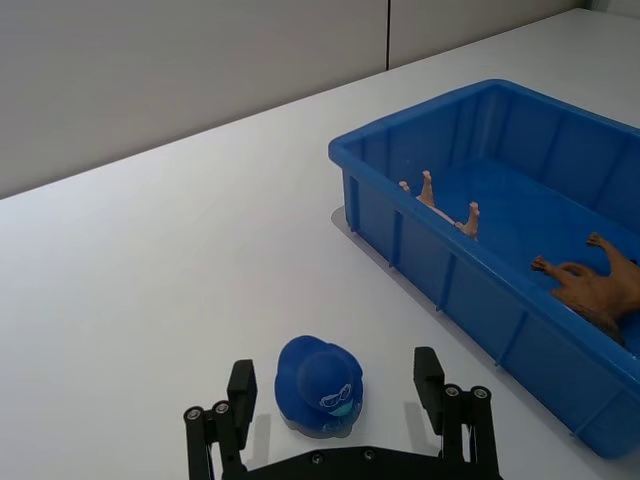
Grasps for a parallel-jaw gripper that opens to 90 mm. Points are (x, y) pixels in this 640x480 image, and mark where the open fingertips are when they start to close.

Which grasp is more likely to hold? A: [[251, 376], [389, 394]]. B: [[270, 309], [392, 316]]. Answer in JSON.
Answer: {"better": "A", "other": "misses"}

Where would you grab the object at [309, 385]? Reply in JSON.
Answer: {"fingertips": [[254, 391], [381, 378]]}

